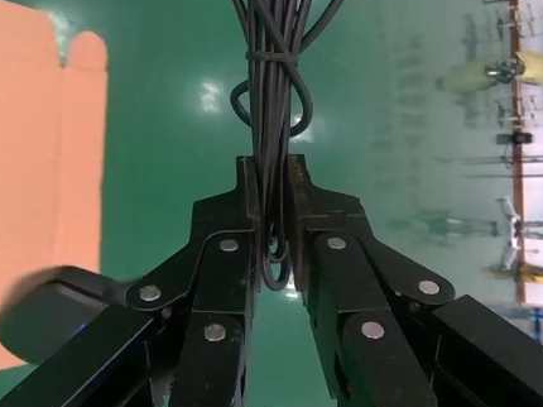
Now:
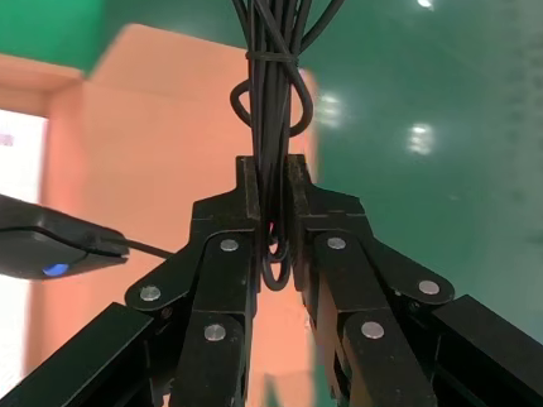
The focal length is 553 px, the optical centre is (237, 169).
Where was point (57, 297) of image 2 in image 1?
out of view
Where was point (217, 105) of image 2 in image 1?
[9, 59]
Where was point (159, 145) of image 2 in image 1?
out of view
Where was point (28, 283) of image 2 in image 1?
out of view
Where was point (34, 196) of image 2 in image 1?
out of view
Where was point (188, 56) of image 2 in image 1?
out of view
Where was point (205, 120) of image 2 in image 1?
out of view
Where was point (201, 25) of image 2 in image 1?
out of view
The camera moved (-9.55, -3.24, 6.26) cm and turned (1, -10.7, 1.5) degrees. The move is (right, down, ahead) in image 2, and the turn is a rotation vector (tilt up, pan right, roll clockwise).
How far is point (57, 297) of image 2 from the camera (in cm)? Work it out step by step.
Match in image 1: out of view, so can't triangulate
Depth ≈ 37.7 cm
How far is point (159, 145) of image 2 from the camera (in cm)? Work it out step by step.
Match in image 1: out of view, so can't triangulate
Depth ≈ 41.8 cm
